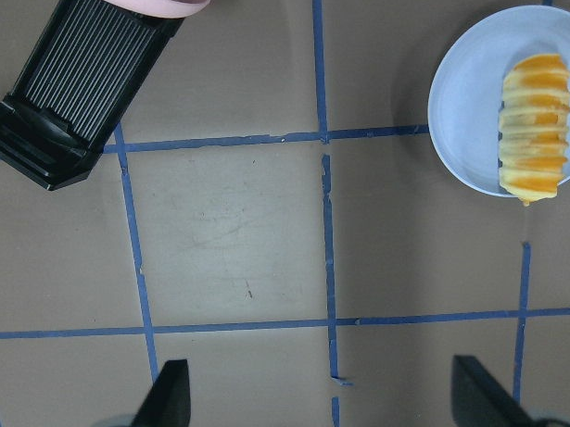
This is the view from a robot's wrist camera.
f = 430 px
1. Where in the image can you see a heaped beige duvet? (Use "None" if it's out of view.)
None
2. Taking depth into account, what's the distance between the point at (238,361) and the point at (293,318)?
97 mm.
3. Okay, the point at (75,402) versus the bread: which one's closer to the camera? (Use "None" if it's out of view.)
The bread.
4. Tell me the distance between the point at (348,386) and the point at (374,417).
60 mm.
